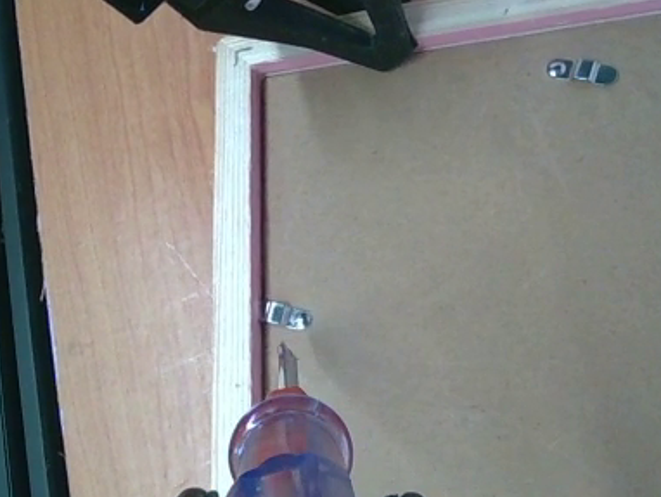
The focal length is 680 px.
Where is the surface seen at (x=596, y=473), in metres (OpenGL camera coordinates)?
(0.085, -0.072, -0.217)

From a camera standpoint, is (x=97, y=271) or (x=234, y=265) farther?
(x=97, y=271)

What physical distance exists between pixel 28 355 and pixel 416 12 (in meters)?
0.209

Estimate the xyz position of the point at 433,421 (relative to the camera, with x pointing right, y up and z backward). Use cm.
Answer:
(3.5, -6.0, -23.3)

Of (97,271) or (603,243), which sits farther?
(97,271)

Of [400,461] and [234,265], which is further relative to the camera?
[234,265]

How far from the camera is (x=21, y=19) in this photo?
0.325 meters

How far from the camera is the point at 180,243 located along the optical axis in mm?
274

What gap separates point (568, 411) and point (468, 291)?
0.052m

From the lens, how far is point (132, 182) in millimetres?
286

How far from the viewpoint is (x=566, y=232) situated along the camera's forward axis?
240 mm

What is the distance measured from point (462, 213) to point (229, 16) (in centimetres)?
10.6

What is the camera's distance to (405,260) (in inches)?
9.84

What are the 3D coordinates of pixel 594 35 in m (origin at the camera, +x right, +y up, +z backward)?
(0.096, 0.078, -0.257)

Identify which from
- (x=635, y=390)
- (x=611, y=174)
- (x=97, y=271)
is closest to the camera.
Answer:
(x=635, y=390)

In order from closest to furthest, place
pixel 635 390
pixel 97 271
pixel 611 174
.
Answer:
pixel 635 390 → pixel 611 174 → pixel 97 271

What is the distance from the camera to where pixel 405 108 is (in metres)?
0.266

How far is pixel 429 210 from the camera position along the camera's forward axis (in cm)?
25.3

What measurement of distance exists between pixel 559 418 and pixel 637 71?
0.126 metres

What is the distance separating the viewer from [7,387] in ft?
0.899

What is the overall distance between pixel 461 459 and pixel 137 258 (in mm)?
149

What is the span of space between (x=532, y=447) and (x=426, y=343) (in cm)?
4.9

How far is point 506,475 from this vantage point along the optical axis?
0.731 ft
